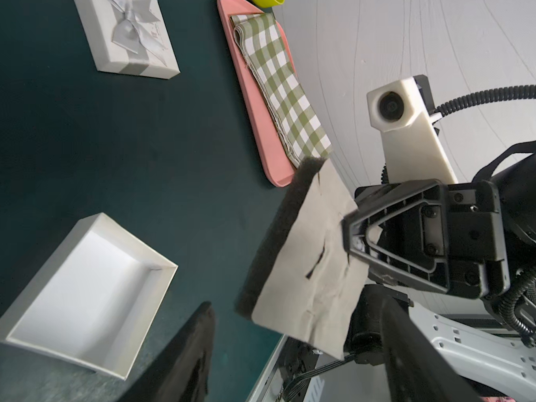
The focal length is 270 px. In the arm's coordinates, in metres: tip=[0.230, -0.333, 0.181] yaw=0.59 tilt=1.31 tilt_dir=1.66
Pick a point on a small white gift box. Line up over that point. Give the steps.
Small white gift box: pixel (120, 16)
Spot straight below the gripper: (273, 319)
Error right in the image ≈ -0.051 m
Error up in the image ≈ 0.217 m
Image right, in the arm's axes = (cos(yaw), sin(yaw)) = (cos(0.59), sin(0.59)) = (0.831, 0.556)
Image up, in the arm's axes = (-sin(yaw), cos(yaw)) = (-0.556, 0.831)
Move = error right × image right + error up × image up = -0.051 × (0.831, 0.556) + 0.217 × (-0.556, 0.831) = (-0.163, 0.152) m
Goal = tip + move = (0.230, -0.333) + (-0.163, 0.152) = (0.067, -0.181) m
Distance to move = √((-0.163)² + 0.152²) = 0.223 m
Lined up before moving (within 0.02 m)? 0.223 ≥ 0.02, so no
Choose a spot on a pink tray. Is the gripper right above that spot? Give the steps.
Pink tray: pixel (278, 167)
Spot straight below the gripper: (273, 319)
Error right in the image ≈ 0.225 m
Error up in the image ≈ 0.225 m
Image right, in the arm's axes = (cos(yaw), sin(yaw)) = (cos(0.59), sin(0.59)) = (0.831, 0.556)
Image up, in the arm's axes = (-sin(yaw), cos(yaw)) = (-0.556, 0.831)
Move = error right × image right + error up × image up = 0.225 × (0.831, 0.556) + 0.225 × (-0.556, 0.831) = (0.062, 0.312) m
Goal = tip + move = (0.230, -0.333) + (0.062, 0.312) = (0.292, -0.021) m
Distance to move = √(0.062² + 0.312²) = 0.318 m
Lined up (within 0.02 m)? 0.318 ≥ 0.02, so no
